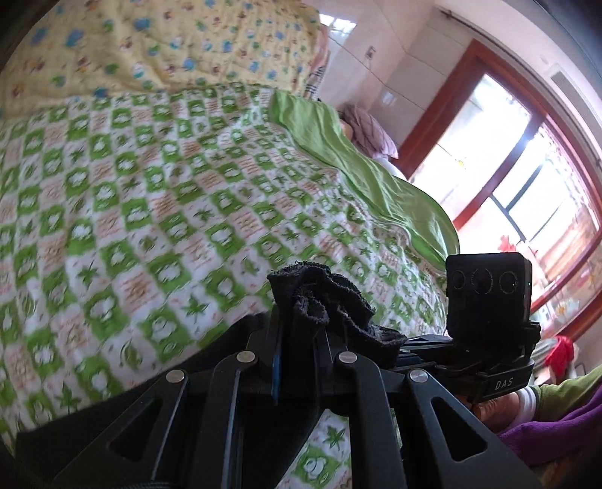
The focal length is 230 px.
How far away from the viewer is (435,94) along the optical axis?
1553mm

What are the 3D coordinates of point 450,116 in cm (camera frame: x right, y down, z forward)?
(147.1, -129.1, 155.1)

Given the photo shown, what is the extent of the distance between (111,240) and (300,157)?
0.422m

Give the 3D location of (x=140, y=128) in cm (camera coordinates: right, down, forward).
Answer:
(-26.5, -20.8, 28.3)

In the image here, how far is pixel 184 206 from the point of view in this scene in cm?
27.7

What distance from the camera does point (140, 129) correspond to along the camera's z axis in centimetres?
28.3

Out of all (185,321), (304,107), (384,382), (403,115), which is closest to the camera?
(384,382)

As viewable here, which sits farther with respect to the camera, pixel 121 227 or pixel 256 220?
pixel 256 220

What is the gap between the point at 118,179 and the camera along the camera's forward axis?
0.776 feet

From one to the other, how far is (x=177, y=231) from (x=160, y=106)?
0.293 metres

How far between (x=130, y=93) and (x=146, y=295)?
398 mm

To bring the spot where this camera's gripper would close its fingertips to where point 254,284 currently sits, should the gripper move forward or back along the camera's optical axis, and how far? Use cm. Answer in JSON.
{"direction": "forward", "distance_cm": 12.0}

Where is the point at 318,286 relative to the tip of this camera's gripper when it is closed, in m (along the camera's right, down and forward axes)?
(0.011, -0.018, -0.023)

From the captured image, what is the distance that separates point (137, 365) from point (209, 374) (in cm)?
14.1

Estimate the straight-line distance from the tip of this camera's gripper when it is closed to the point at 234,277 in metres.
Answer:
0.135

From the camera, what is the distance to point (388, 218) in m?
0.493

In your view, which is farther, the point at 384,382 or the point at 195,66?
the point at 195,66

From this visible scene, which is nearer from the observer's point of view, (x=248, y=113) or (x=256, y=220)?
(x=256, y=220)

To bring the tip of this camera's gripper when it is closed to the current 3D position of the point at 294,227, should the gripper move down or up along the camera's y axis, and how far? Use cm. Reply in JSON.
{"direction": "up", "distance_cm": 6.9}

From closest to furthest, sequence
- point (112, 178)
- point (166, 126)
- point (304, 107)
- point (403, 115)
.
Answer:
point (112, 178) → point (166, 126) → point (304, 107) → point (403, 115)

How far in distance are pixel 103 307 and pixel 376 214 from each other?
50.4 centimetres

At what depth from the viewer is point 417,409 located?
1.90 inches

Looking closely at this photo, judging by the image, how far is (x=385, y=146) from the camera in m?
1.440

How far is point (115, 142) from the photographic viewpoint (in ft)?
0.804

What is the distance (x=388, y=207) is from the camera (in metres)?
0.520

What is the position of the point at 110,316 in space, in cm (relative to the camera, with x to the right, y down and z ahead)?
(-17.2, 6.1, 15.5)

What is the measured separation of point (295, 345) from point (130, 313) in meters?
0.173
